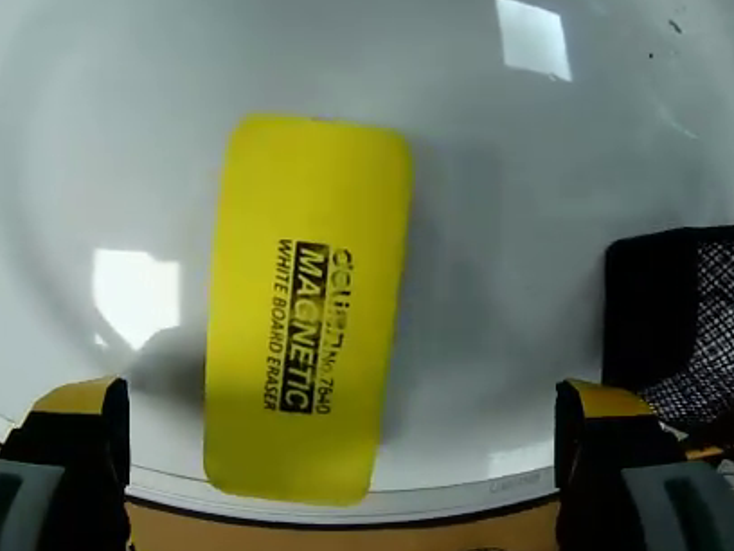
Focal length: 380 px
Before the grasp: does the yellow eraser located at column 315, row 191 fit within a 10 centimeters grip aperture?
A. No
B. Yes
B
